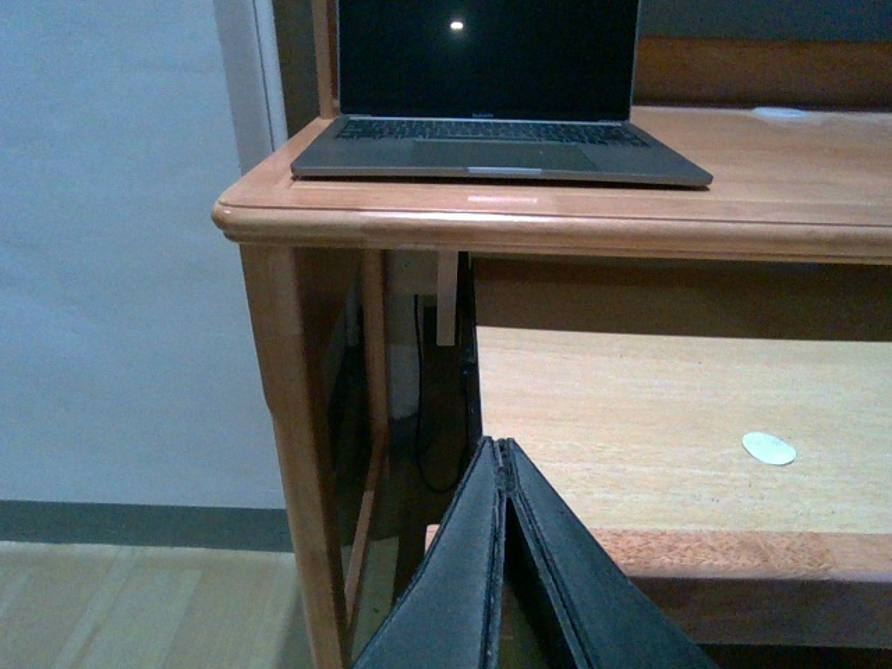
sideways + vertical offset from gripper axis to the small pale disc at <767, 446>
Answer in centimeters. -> 15.7 right and 11.9 down
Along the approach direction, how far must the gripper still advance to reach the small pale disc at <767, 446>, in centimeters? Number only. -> 14.2
